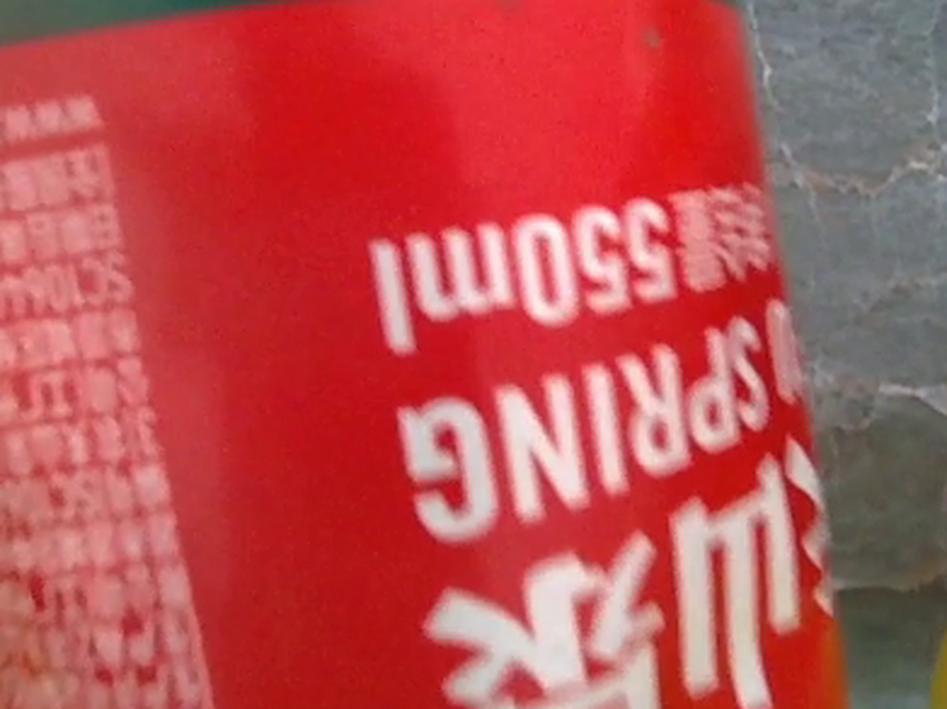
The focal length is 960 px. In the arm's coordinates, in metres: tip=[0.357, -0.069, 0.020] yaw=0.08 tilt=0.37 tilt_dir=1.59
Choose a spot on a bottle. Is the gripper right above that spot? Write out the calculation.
Bottle: pixel (248, 151)
Where the gripper would land: (503, 626)
Error right in the picture ~ -0.010 m
Error up in the picture ~ 0.046 m
Picture right, in the arm's axes = (cos(yaw), sin(yaw)) = (cos(0.08), sin(0.08)) = (0.997, 0.080)
Picture up, in the arm's axes = (-sin(yaw), cos(yaw)) = (-0.080, 0.997)
Move = error right * picture right + error up * picture up = -0.010 * (0.997, 0.080) + 0.046 * (-0.080, 0.997) = (-0.014, 0.045) m
New position = tip + move = (0.357, -0.069) + (-0.014, 0.045) = (0.343, -0.024) m
Distance to move = sqrt((-0.014)**2 + 0.045**2) = 0.047 m
Lined up (within 0.02 m)? 0.047 >= 0.02, so no
